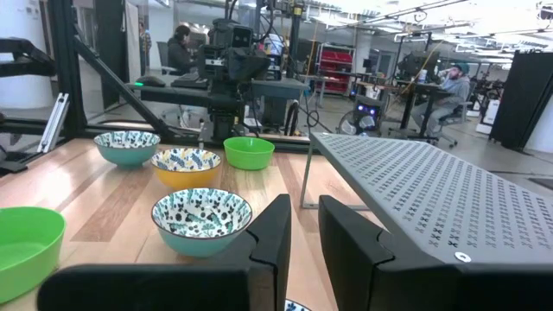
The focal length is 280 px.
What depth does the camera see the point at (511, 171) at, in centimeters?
311

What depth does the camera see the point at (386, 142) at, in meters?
0.46

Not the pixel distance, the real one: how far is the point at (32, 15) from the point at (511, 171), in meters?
5.60

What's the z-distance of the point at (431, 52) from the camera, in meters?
3.44

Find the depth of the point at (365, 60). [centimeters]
393

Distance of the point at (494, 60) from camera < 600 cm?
yes

